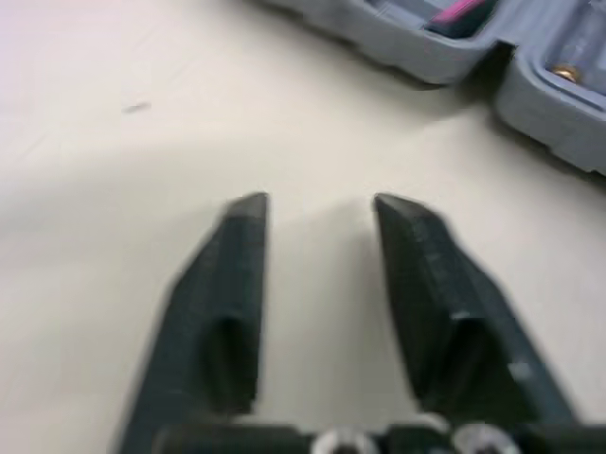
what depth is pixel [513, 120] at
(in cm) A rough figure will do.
It's about 12cm away.
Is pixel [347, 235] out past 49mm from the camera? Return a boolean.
true
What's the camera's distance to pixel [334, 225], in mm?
Approximately 104mm.
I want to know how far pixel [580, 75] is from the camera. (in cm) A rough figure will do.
Around 13cm.
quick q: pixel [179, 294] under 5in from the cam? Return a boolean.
true
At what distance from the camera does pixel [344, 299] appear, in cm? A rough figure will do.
Pixel [344, 299] sits about 9cm away.
